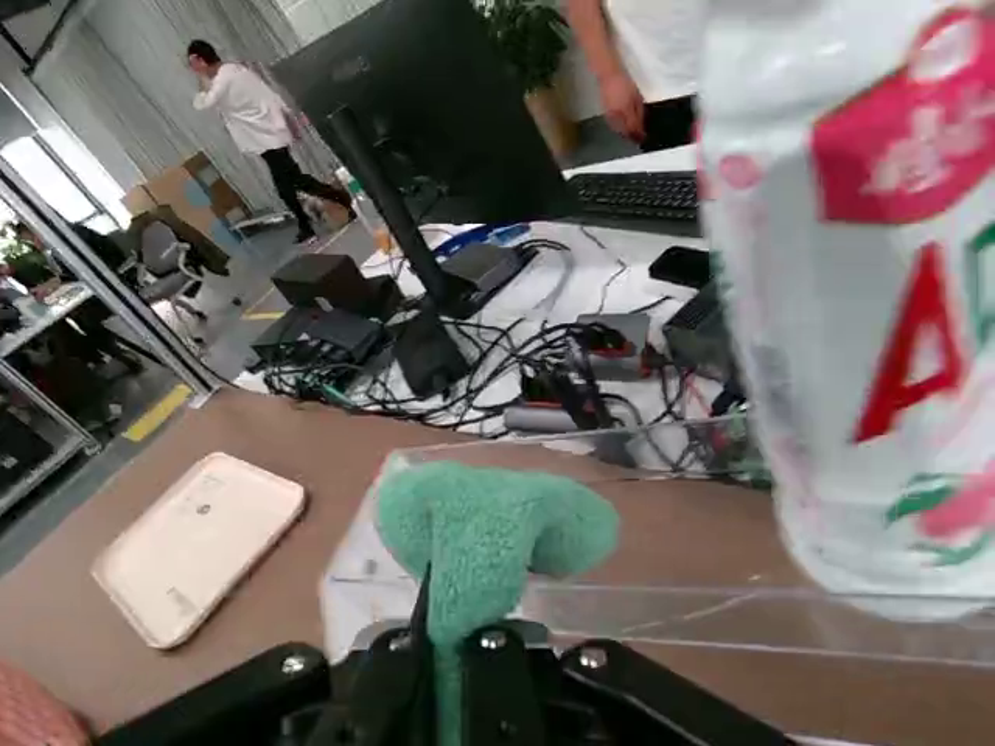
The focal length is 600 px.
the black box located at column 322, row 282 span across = 92 mm.
